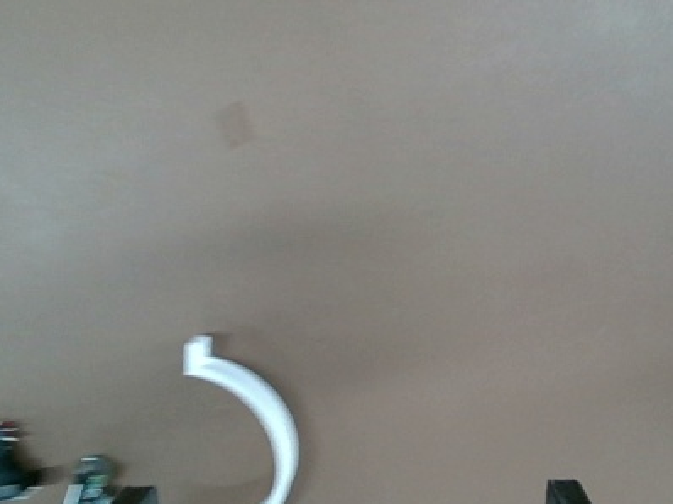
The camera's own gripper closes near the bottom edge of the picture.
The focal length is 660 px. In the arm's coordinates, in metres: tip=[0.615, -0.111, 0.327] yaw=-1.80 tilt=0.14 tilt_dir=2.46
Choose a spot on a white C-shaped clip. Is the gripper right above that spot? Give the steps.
White C-shaped clip: at (286, 455)
Going straight down, the gripper lands at: (411, 238)
Offset right in the image ≈ -0.101 m
Offset up in the image ≈ -0.173 m
Image right, in the arm's axes = (cos(yaw), sin(yaw)) = (cos(-1.80), sin(-1.80)) = (-0.227, -0.974)
Image up, in the arm's axes = (-sin(yaw), cos(yaw)) = (0.974, -0.227)
Move = offset right * image right + offset up * image up = -0.101 * (-0.227, -0.974) + (-0.173) * (0.974, -0.227) = (-0.146, 0.138) m
Goal = tip + move = (0.615, -0.111) + (-0.146, 0.138) = (0.469, 0.027) m
Length of the move = sqrt((-0.146)^2 + 0.138^2) = 0.201 m
Lined up (within 0.02 m)? 0.201 >= 0.02, so no
